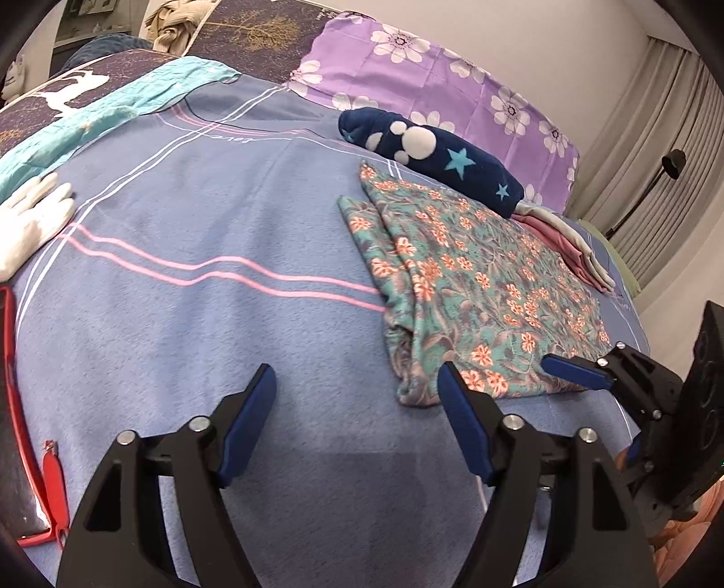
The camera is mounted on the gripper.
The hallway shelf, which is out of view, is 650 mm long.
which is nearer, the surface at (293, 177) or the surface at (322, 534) Pretty sure it's the surface at (322, 534).
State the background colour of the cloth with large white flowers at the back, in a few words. Light purple
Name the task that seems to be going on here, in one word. Folding
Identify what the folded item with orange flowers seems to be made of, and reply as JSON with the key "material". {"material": "fabric"}
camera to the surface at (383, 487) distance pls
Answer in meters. I'd say 0.105 meters.
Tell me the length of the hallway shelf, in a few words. 650 mm
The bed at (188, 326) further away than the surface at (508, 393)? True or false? False.
